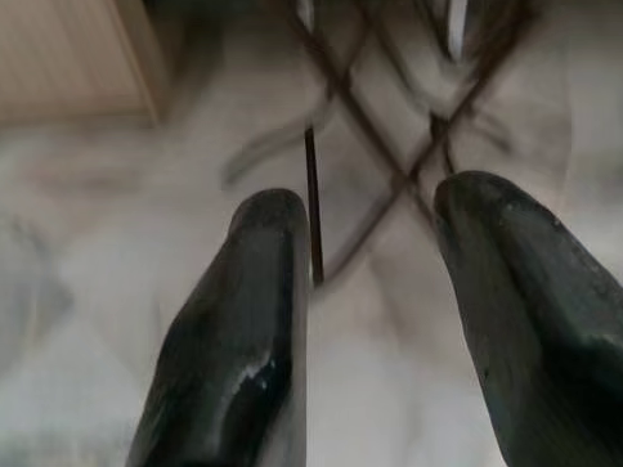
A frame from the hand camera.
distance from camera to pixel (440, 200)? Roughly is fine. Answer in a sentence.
The camera is 4 inches from pixel (440, 200).
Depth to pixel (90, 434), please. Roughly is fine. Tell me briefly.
About 31 inches from the camera.
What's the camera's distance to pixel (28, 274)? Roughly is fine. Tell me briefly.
Close to 38 inches.
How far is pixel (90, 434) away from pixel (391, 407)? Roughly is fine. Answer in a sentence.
That's roughly 18 inches.
